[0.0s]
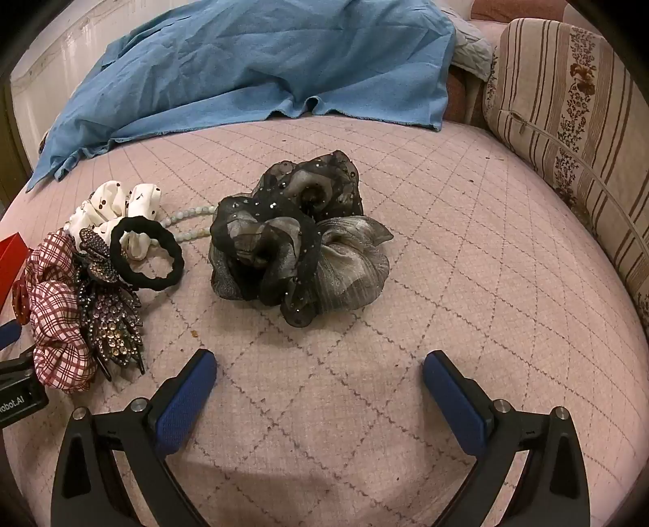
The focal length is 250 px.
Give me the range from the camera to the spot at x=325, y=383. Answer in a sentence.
The depth is 0.102m.
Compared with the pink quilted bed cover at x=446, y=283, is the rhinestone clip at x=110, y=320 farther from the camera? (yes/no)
No
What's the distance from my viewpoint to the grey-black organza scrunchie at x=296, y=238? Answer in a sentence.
It's 0.099m away.
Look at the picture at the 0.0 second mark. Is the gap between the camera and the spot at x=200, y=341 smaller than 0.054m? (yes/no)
No
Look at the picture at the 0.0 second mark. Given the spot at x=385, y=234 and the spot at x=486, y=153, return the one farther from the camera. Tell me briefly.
Probably the spot at x=486, y=153.
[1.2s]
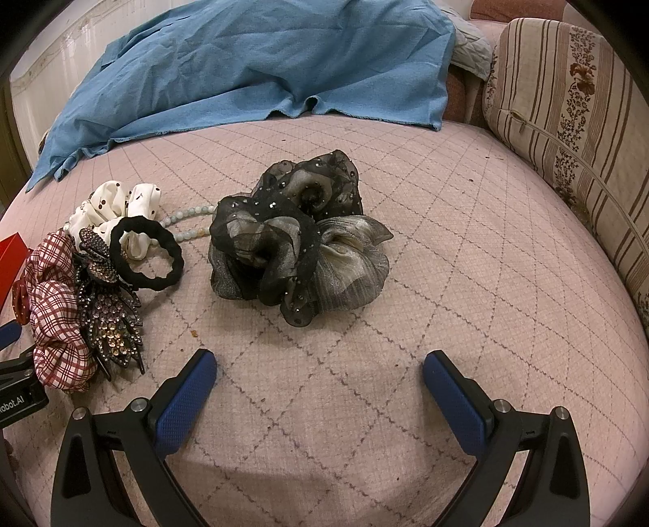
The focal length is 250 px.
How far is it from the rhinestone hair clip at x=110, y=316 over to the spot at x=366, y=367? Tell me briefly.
Best guess: 0.130m.
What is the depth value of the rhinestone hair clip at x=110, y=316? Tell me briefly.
Maybe 0.092m.
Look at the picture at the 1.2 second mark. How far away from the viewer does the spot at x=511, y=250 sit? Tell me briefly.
0.154m.
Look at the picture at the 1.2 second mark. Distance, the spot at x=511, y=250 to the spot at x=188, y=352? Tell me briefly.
About 0.231m apart.
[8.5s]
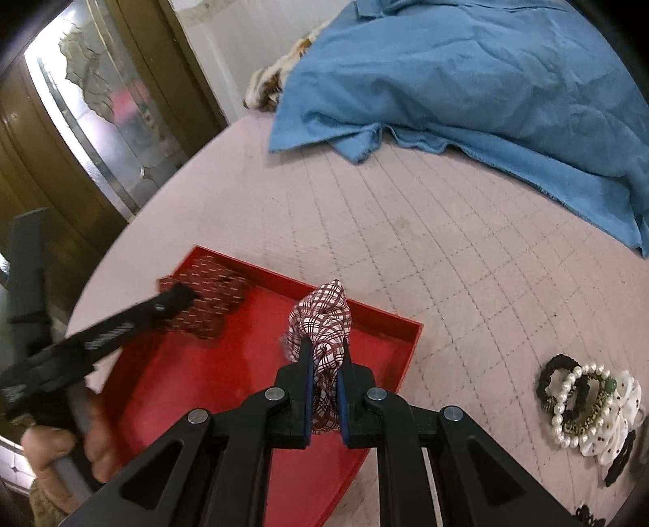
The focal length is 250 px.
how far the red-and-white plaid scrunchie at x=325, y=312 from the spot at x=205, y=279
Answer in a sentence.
My estimate is 0.139m.
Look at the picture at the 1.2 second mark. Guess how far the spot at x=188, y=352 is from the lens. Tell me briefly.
0.108m, roughly.
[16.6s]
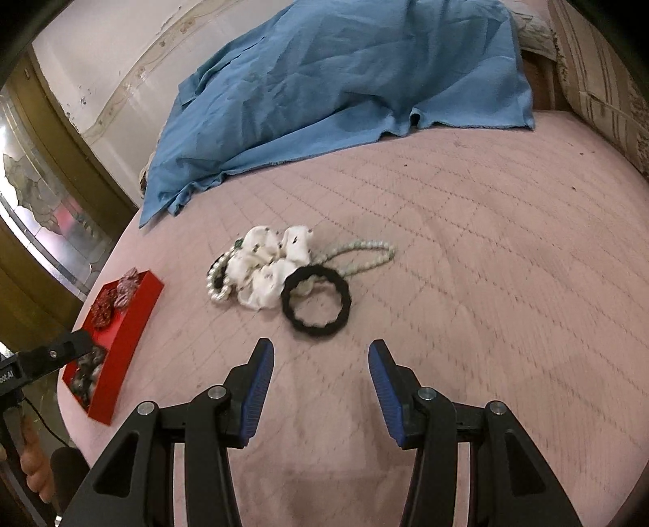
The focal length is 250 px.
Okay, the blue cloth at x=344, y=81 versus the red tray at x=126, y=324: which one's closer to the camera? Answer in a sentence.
That's the red tray.
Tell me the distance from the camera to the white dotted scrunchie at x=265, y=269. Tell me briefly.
Around 0.206m.
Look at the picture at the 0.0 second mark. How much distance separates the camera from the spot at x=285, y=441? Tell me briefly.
Maybe 0.086m.
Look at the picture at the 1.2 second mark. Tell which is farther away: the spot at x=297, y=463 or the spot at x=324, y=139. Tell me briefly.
The spot at x=324, y=139.
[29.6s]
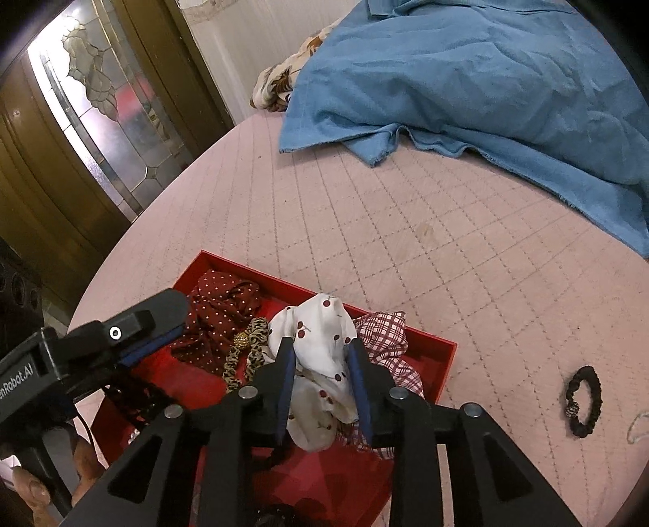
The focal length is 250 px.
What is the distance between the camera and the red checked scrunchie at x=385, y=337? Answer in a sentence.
I'd estimate 0.127m.
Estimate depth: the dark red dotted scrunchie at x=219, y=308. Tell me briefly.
Approximately 0.184m.
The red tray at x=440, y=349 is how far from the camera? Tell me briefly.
About 0.136m.
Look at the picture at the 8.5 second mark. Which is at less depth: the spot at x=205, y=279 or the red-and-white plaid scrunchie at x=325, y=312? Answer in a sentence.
The red-and-white plaid scrunchie at x=325, y=312 is in front.
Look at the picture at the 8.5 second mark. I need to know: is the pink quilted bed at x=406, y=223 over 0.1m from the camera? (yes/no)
Yes
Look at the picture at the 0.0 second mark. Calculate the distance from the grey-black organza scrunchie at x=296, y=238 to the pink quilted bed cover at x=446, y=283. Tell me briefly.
approx 0.094m
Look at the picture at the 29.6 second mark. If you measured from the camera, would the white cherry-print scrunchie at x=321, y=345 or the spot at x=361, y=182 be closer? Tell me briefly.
The white cherry-print scrunchie at x=321, y=345, it seems.
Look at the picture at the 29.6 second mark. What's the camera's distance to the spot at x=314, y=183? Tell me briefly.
0.308m.
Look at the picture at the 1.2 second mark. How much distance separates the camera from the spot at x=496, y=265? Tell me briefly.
Around 0.144m.
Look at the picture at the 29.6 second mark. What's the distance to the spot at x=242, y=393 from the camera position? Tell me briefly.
Close to 0.076m.
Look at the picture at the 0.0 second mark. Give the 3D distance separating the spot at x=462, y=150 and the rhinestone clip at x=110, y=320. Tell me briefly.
Roughly 0.411m in a straight line.
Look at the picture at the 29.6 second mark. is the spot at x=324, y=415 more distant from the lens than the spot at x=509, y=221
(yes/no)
No
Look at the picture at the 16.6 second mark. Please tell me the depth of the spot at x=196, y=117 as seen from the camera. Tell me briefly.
Maybe 0.486m.
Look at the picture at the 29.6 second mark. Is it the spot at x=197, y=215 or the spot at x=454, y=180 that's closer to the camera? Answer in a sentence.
The spot at x=454, y=180 is in front.
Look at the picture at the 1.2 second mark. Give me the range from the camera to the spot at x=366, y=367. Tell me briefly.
About 0.106m from the camera.
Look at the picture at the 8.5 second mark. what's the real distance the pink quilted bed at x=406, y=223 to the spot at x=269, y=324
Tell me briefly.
approx 0.168m
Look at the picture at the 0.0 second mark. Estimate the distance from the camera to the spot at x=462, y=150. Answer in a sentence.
It's about 0.275m away.
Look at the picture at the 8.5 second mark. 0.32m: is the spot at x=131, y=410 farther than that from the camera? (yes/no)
No
